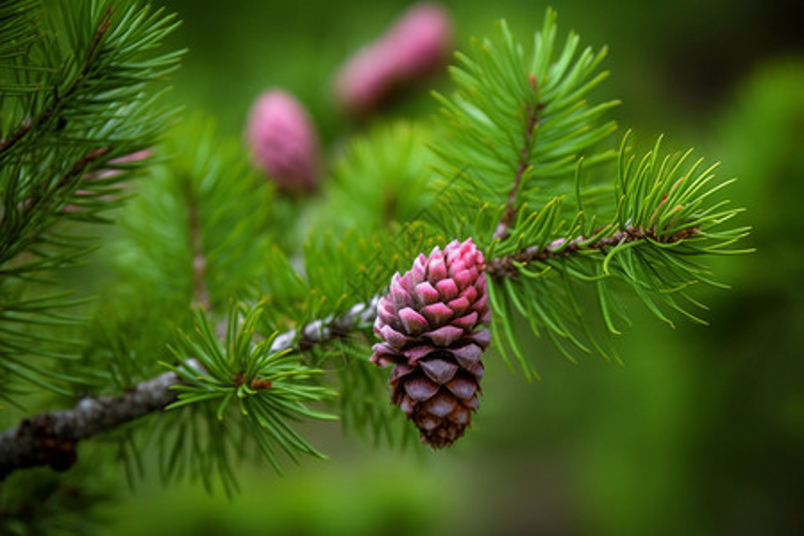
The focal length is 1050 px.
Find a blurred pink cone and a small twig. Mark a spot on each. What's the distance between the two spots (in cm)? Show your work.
Blurred pink cone: at (283, 142), depth ≈ 39.5 cm
Small twig: at (576, 249), depth ≈ 24.4 cm
Difference in the image plane ≈ 9.6 cm
Depth difference = 39.5 - 24.4 = 15.1 cm
Straight-line distance = √(difference in the image plane² + depth difference²) = √(9.6² + 15.1²) = 17.9 cm
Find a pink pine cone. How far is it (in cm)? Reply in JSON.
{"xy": [436, 340], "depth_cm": 22.9}
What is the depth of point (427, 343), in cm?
23.1
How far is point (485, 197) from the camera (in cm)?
27.1
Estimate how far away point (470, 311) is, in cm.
23.0
